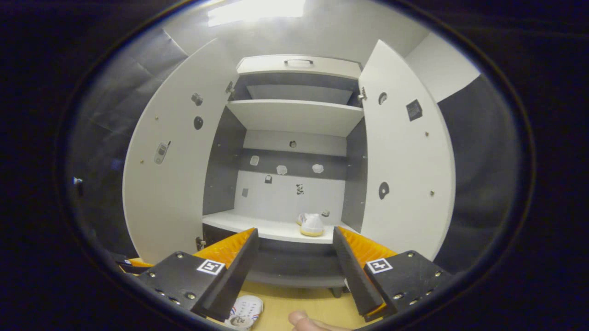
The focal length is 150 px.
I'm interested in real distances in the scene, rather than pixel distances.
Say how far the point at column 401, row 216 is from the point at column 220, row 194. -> 57cm
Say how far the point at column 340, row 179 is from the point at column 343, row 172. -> 4cm
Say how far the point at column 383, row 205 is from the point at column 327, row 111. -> 40cm
